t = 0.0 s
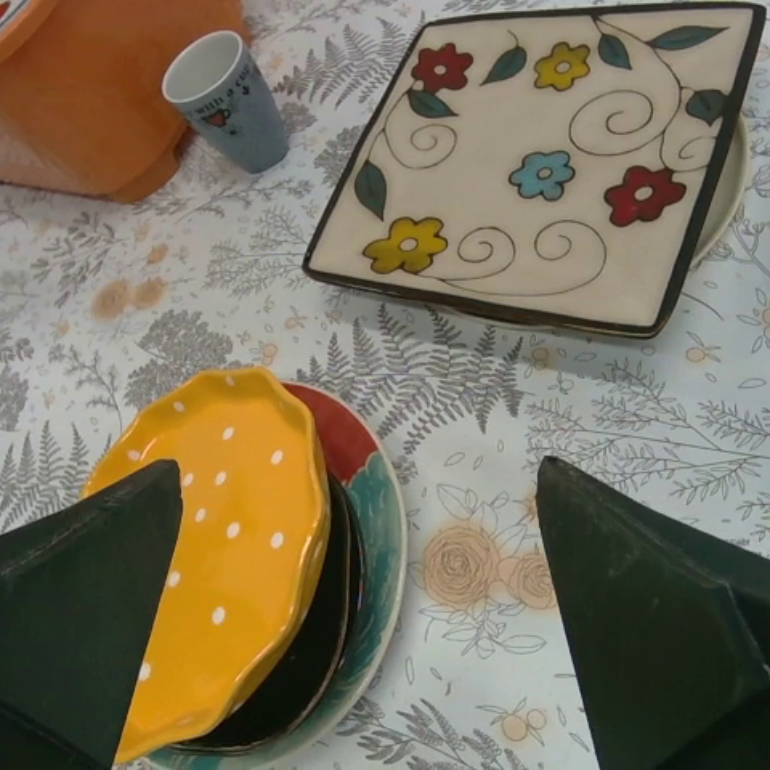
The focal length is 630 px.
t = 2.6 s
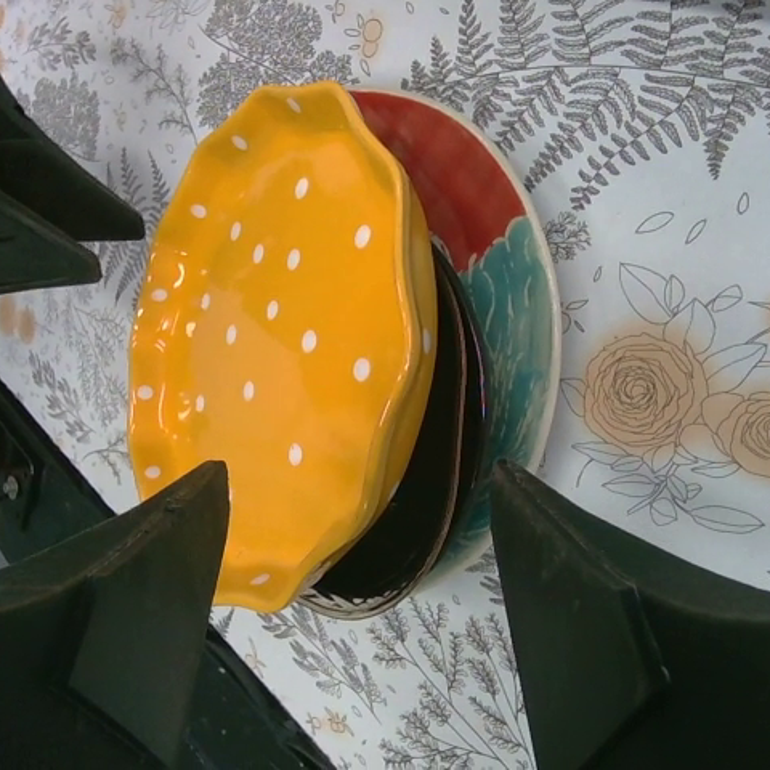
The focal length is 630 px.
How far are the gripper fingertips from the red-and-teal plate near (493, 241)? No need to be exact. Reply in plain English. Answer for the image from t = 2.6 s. Looks like 116 mm.
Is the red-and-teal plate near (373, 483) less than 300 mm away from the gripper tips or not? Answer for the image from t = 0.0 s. yes
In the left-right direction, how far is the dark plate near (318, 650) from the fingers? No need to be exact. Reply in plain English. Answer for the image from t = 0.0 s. Approximately 19 mm left.
